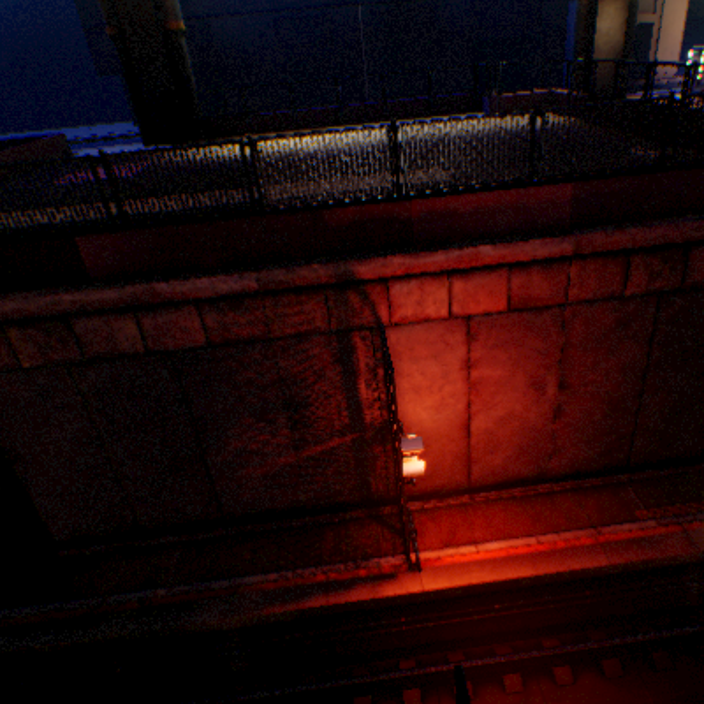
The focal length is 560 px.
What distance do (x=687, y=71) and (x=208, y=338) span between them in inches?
605

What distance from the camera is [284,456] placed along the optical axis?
42.0ft

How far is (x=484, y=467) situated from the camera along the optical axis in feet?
43.4

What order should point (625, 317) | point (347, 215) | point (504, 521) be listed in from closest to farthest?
1. point (347, 215)
2. point (625, 317)
3. point (504, 521)

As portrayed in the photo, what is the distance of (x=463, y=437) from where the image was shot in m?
12.8

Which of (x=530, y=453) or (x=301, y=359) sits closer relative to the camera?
(x=301, y=359)

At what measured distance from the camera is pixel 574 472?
13.4 m

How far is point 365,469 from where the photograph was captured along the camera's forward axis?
13.1 meters

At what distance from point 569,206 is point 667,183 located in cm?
190

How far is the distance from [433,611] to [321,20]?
3772cm

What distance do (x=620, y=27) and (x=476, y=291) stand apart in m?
25.1

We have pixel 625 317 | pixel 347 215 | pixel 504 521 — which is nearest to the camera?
pixel 347 215

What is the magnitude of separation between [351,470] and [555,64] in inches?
1472

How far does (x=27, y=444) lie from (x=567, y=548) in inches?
467

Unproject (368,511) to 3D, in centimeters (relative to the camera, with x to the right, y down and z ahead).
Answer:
(44, 397, 1347)

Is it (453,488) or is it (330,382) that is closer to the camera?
(330,382)

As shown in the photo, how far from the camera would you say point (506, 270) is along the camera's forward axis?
11056 millimetres

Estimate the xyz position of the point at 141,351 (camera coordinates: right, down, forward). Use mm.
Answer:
(-4083, 70, 11489)

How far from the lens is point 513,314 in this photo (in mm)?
11501

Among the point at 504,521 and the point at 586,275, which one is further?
the point at 504,521

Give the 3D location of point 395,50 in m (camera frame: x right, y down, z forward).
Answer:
(3.16, -20.26, 41.12)

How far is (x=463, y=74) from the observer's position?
39666 mm

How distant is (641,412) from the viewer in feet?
41.8
